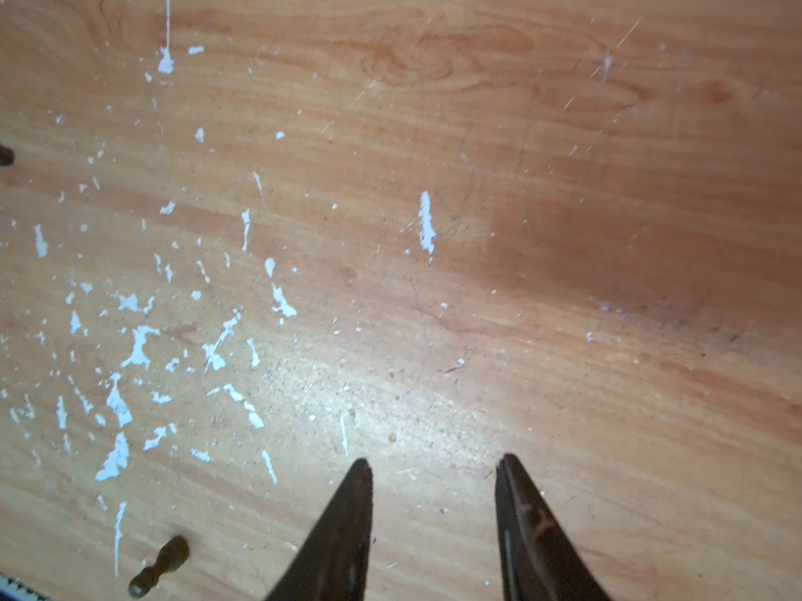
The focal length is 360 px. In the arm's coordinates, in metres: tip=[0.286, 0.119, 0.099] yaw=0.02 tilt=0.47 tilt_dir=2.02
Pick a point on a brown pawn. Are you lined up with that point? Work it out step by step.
Brown pawn: at (173, 555)
Going straight down, the gripper lands at: (475, 371)
Offset right in the picture ≈ -0.179 m
Offset up in the picture ≈ -0.115 m
Picture right, in the arm's axes = (cos(yaw), sin(yaw)) = (cos(0.02), sin(0.02)) = (1.000, 0.020)
Picture up, in the arm's axes = (-sin(yaw), cos(yaw)) = (-0.020, 1.000)
Move = offset right × picture right + offset up × picture up = -0.179 × (1.000, 0.020) + (-0.115) × (-0.020, 1.000) = (-0.177, -0.119) m
New position = tip + move = (0.286, 0.119) + (-0.177, -0.119) = (0.109, 0.000) m
Distance to move = √((-0.177)² + (-0.119)²) = 0.213 m
Lined up (within 0.02 m)? 0.213 ≥ 0.02, so no
